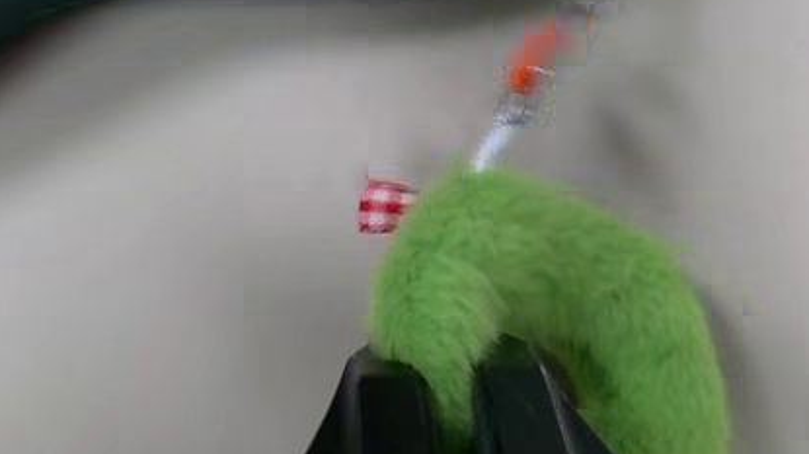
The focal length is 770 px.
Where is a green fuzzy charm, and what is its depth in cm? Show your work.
Location: (583, 316)
Edges: (385, 255), (730, 428)
Size in the image = sqrt((730 - 385)^2 + (428 - 255)^2) = 386 px
Physical size: about 4.8 cm
Distance from the camera = focal length * physical size / size in the image = 770 * 4.8 / 386 = 9.6 cm
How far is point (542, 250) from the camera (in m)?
0.095
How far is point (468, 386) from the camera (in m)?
0.080
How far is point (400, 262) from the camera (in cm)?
8.8
